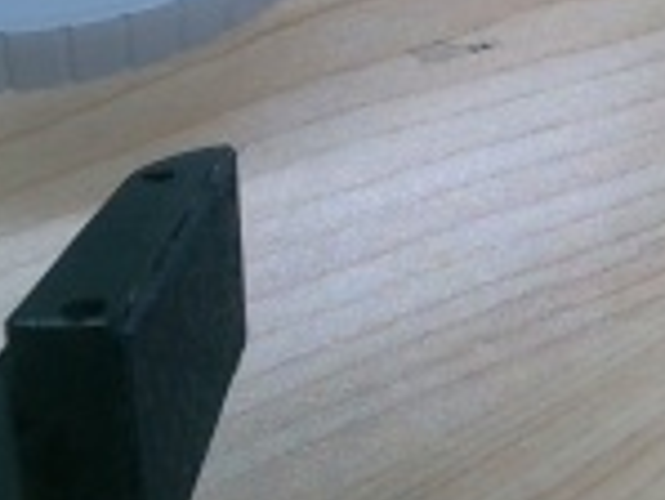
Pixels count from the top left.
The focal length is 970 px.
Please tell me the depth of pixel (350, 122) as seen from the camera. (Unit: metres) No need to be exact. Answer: The camera is 0.18 metres from pixel (350, 122).
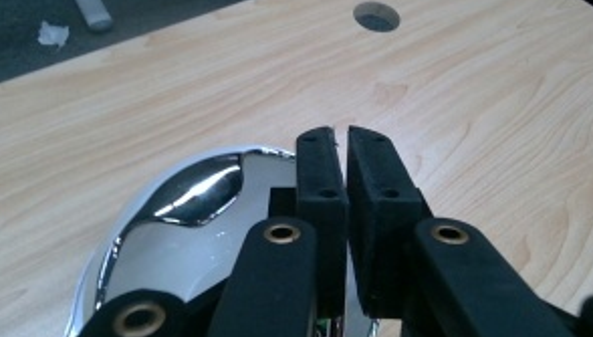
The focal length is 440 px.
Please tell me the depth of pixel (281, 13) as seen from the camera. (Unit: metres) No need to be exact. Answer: The camera is 0.43 metres from pixel (281, 13).
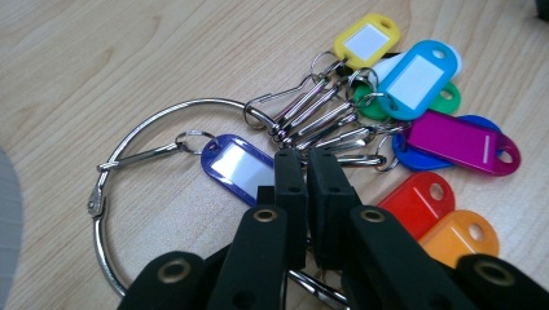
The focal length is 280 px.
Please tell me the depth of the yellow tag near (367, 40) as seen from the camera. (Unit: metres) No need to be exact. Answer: The camera is 0.14 metres from the yellow tag near (367, 40).
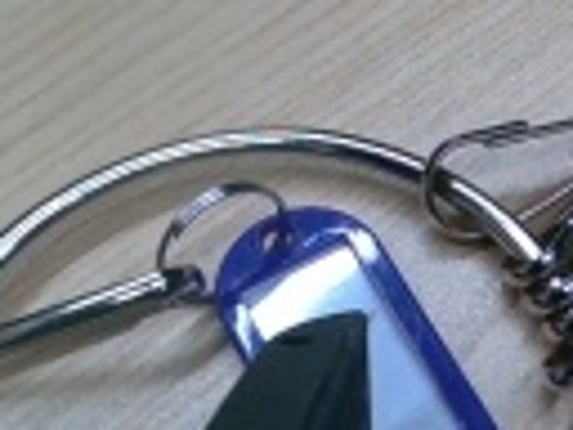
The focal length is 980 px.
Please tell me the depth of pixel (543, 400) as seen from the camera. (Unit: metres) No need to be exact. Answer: The camera is 0.11 metres from pixel (543, 400).
